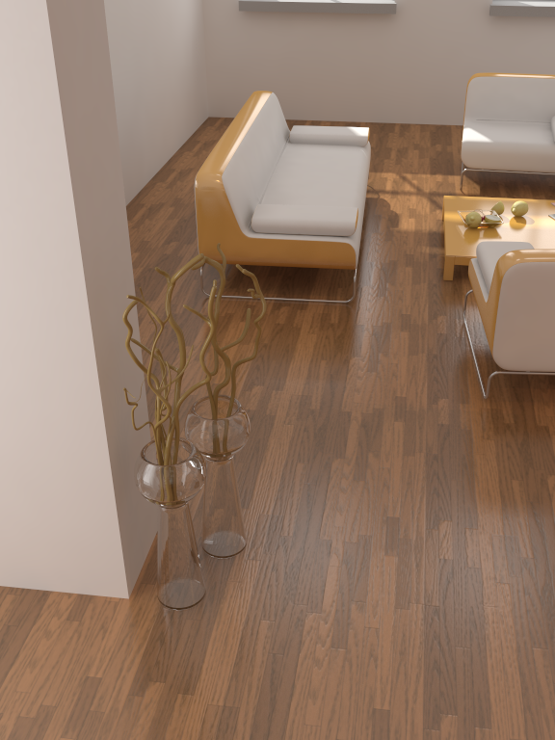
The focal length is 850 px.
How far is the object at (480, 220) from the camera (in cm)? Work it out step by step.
Edges: (462, 219), (501, 217)
Real size ~ 23.3 cm
Size in pixels = sqrt((501 - 462)**2 + (219 - 217)**2) = 39 px
Distance = focal length * real size / size in pixels = 850 * 23.3 / 39 = 507.8 cm
